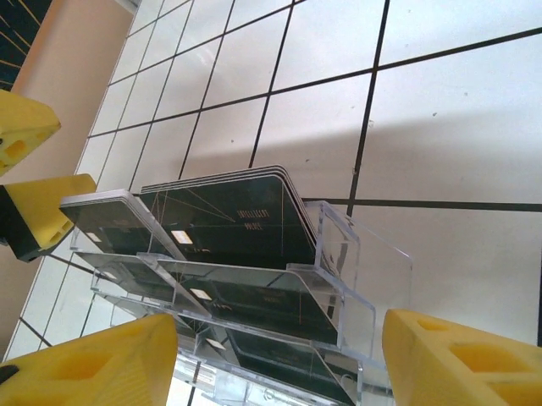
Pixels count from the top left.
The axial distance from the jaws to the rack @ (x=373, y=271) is 8.9 cm.
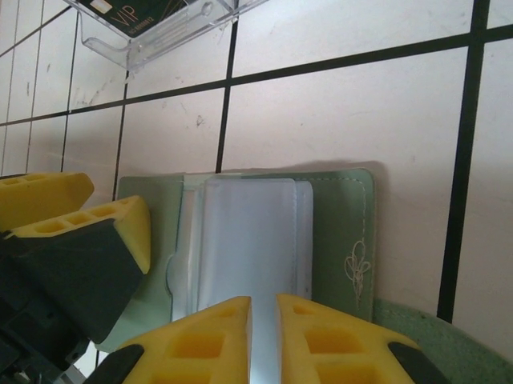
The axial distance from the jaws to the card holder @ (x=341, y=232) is 2.5 cm.
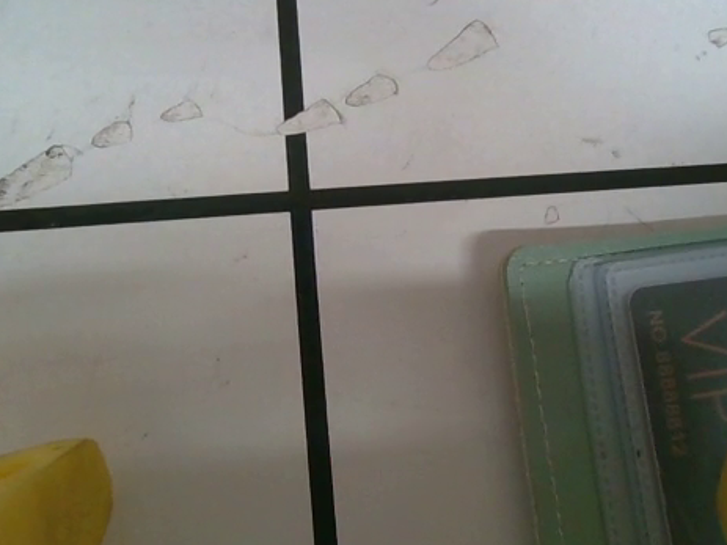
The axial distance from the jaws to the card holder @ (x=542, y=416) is 1.8 cm.
